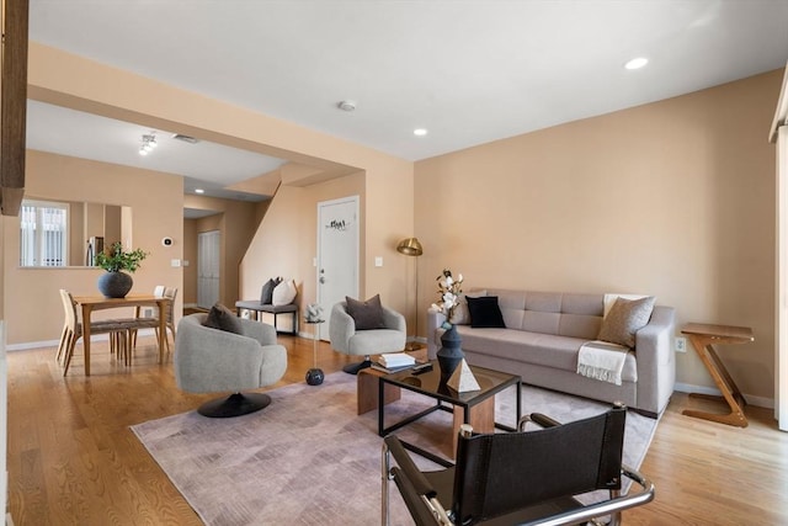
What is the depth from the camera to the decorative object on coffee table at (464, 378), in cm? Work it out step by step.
Edge pixels: (461, 359), (478, 391)
Actual span across the view ~ 21.5 cm
Span in the image = sqrt((478 - 461)**2 + (391 - 359)**2) = 36 px
Focal length ~ 380 px
Distance from the camera = focal length * actual span / span in the image = 380 * 21.5 / 36 = 226.9 cm
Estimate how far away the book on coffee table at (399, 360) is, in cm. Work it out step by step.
Edge pixels: (378, 361), (415, 359)
Actual span across the view ~ 27.2 cm
Span in the image = sqrt((415 - 378)**2 + (361 - 359)**2) = 37 px
Distance from the camera = focal length * actual span / span in the image = 380 * 27.2 / 37 = 279.4 cm
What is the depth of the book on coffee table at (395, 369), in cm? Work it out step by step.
Edge pixels: (370, 366), (412, 369)
Actual span across the view ~ 30.0 cm
Span in the image = sqrt((412 - 370)**2 + (369 - 366)**2) = 42 px
Distance from the camera = focal length * actual span / span in the image = 380 * 30.0 / 42 = 271.4 cm
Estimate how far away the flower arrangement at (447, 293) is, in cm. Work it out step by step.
Edge pixels: (451, 270), (444, 322)
Actual span across the view ~ 35.8 cm
Span in the image = sqrt((451 - 444)**2 + (322 - 270)**2) = 52 px
Distance from the camera = focal length * actual span / span in the image = 380 * 35.8 / 52 = 261.6 cm
